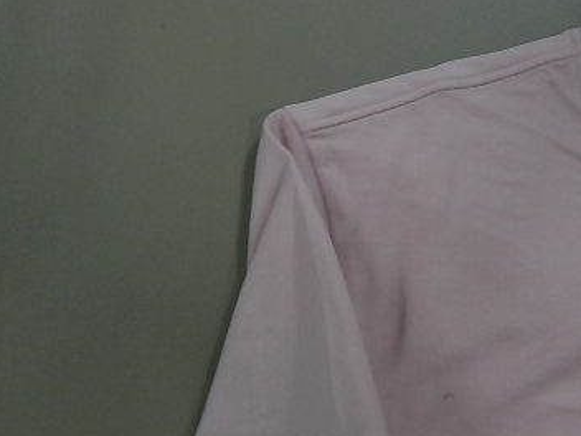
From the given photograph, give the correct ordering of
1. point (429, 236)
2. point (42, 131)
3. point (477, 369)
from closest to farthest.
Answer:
1. point (477, 369)
2. point (429, 236)
3. point (42, 131)

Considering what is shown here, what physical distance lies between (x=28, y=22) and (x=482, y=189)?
214mm

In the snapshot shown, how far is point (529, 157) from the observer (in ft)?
1.023

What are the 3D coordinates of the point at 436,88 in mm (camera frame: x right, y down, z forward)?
(63, -56, 326)

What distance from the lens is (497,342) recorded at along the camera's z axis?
0.284 meters

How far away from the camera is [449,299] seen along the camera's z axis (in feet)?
0.955

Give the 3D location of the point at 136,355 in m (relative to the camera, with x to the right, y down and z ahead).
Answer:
(-0.057, 0.051, 0.290)

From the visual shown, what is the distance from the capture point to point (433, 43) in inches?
13.21

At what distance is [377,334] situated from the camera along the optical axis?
0.942ft

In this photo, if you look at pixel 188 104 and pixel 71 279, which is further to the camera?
pixel 188 104

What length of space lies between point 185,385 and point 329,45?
157mm

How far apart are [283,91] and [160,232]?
80 millimetres

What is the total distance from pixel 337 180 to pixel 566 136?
9.8 cm

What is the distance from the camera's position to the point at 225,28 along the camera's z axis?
343 mm

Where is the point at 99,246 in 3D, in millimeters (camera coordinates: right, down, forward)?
(-74, 11, 307)

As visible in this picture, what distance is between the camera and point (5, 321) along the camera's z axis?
0.297m

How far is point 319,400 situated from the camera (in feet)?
0.904

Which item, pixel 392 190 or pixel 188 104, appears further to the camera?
pixel 188 104

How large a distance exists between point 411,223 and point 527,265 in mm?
47

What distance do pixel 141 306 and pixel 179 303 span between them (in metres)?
0.014

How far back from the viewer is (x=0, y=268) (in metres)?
0.305

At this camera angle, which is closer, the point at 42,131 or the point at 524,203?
the point at 524,203

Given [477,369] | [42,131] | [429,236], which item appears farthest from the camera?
[42,131]
